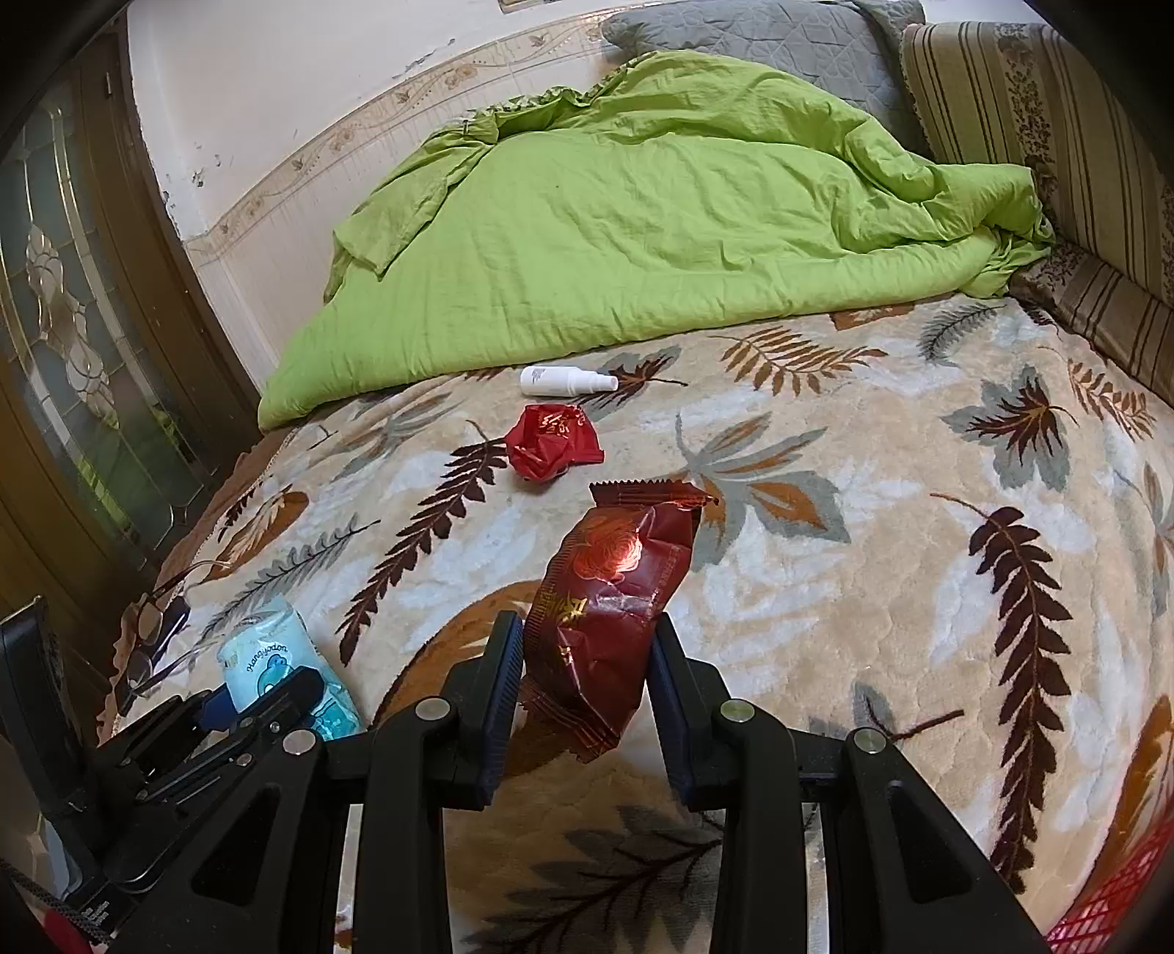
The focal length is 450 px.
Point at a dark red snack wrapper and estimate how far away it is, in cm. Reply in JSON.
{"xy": [613, 613], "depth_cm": 10.7}
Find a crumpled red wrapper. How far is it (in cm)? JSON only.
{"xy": [552, 442], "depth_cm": 32.1}
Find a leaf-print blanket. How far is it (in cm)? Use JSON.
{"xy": [844, 588], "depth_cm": 18.7}
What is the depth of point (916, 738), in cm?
12.1
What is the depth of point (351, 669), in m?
0.23
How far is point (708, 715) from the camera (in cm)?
7.8
